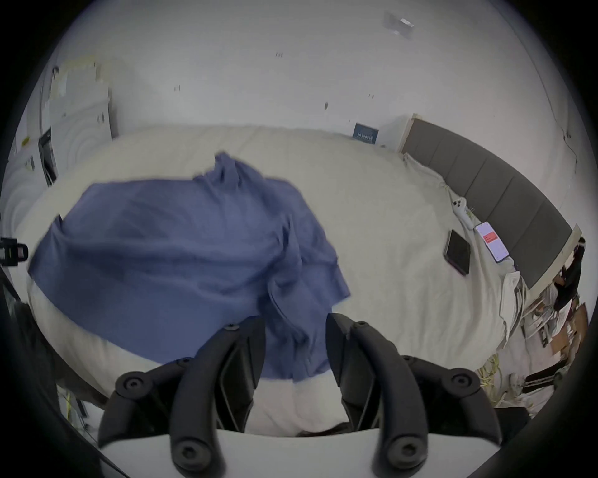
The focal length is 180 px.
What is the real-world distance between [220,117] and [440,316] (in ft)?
4.299

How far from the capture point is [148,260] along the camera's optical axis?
18.6cm

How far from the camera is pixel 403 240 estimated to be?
0.311 m

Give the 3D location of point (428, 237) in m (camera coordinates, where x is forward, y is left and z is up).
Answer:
(0.338, -0.298, 0.004)

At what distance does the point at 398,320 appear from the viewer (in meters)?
0.194

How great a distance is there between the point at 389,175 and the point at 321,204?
1.236ft

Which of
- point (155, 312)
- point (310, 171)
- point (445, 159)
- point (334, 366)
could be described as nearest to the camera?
point (334, 366)

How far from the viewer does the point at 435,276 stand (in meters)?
0.261

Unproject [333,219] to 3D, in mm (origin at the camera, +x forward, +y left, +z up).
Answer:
(312, -61, 36)

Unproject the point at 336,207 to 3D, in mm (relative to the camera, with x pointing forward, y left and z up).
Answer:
(339, -72, 63)

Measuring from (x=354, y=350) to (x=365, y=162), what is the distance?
647 millimetres

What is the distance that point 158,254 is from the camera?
7.53 inches

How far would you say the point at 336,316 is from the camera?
103mm

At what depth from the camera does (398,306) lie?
20.9 centimetres

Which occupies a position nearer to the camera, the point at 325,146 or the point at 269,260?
the point at 269,260

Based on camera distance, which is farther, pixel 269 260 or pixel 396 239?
pixel 396 239

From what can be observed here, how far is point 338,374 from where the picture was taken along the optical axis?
82mm

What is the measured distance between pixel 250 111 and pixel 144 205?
0.936 meters

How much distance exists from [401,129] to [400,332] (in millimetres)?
1340

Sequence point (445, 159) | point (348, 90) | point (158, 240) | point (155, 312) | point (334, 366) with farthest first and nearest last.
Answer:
point (348, 90) > point (445, 159) > point (158, 240) > point (155, 312) > point (334, 366)

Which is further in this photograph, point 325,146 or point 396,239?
point 325,146

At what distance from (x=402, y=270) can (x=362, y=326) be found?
0.723ft

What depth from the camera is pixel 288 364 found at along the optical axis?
146mm
